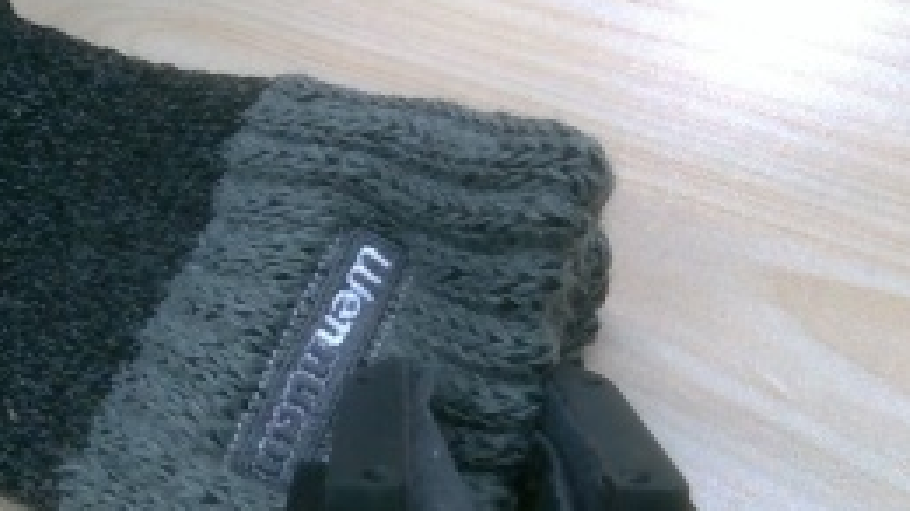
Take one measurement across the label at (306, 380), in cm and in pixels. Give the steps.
Actual size ≈ 3.5 cm
Edges: (259, 474), (377, 239)
Size in the image = √((377 - 259)² + (474 - 239)²) = 263 px
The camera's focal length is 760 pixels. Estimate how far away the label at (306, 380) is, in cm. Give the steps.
Depth = focal length × actual size / size in the image = 760 × 3.5 / 263 = 10.1 cm
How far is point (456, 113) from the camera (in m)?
0.103
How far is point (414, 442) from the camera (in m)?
0.085
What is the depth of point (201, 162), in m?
0.124
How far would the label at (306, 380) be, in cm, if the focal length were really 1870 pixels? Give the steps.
Depth = focal length × actual size / size in the image = 1870 × 3.5 / 263 = 24.9 cm
